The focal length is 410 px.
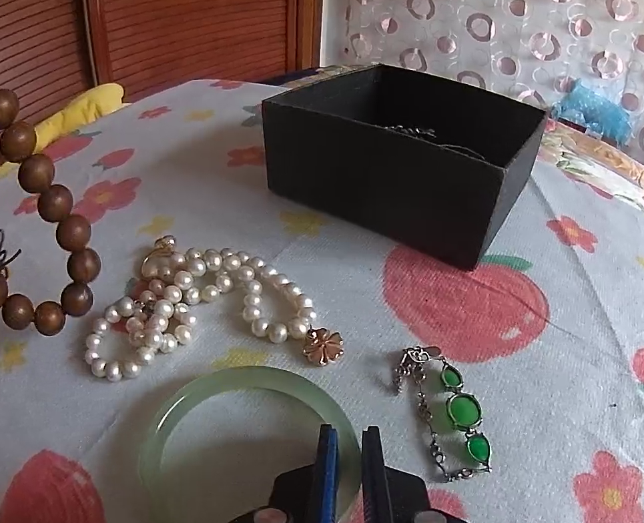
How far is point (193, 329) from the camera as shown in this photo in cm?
16.1

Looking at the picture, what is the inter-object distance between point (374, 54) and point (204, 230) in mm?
2227

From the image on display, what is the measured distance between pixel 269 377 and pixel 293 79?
1.222 m

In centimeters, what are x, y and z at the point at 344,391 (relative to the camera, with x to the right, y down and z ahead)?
(0.8, 4.5, 13.9)

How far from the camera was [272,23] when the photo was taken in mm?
1170

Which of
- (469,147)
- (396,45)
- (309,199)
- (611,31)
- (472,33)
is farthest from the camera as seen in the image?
(396,45)

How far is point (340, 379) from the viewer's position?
143 millimetres

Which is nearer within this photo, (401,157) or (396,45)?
(401,157)

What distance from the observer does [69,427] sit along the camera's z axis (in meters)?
0.124

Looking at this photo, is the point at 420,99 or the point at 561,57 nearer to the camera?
the point at 420,99

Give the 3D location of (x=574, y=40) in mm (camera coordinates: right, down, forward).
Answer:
(1125, -1108, 1457)

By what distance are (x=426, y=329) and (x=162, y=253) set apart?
12.8cm

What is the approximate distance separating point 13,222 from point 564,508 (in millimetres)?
356

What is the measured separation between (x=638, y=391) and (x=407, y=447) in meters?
0.112

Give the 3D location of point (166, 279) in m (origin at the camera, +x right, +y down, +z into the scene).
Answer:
(-0.070, 0.006, 0.177)

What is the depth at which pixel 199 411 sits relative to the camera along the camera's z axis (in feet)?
0.433

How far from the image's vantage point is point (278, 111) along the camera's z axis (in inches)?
7.94

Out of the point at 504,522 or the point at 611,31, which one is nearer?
the point at 504,522

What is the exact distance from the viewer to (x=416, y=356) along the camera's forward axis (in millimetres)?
149

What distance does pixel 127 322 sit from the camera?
0.509 feet

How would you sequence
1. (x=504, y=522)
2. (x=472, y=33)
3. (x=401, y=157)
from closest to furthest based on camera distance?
(x=504, y=522), (x=401, y=157), (x=472, y=33)

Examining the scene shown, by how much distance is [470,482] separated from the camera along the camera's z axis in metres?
0.111

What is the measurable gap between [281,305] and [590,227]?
0.206 m
